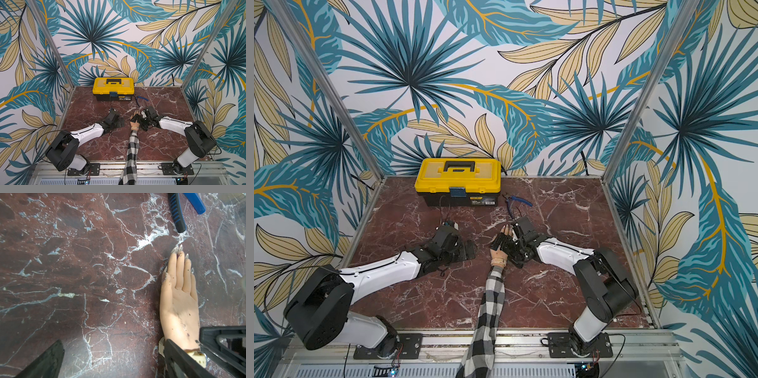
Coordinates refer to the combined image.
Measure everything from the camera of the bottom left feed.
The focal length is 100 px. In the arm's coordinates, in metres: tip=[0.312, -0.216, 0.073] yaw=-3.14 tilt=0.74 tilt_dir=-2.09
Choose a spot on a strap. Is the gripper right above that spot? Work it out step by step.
Strap: at (199, 357)
Spot straight below the gripper: (96, 328)
Offset right in the picture: about 0.143 m
Offset up in the picture: about -0.041 m
Picture right, in the arm's axes = (cos(yaw), sin(yaw)) = (cos(-3.14), sin(-3.14)) = (-1.000, -0.002)
Picture up, in the arm's axes = (-sin(yaw), cos(yaw)) = (0.002, -1.000)
Move = offset right * picture right + offset up * picture up = 0.143 * (-1.000, -0.002) + (-0.041) * (0.002, -1.000) = (-0.143, 0.041) m
Target = tip + move = (0.312, -0.216) + (-0.143, 0.041) = (0.169, -0.175) m
Length of the move = sqrt((-0.143)^2 + 0.041^2) = 0.149 m
Lined up (within 0.02 m)? 0.149 >= 0.02, so no
